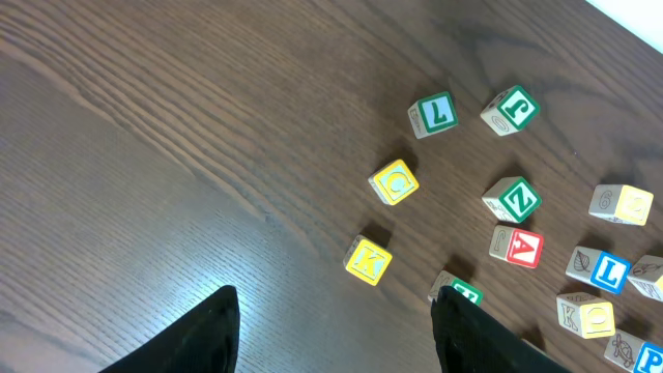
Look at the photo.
The yellow-faced cube located at (395,182) — how wide is it in reality? about 3.3cm
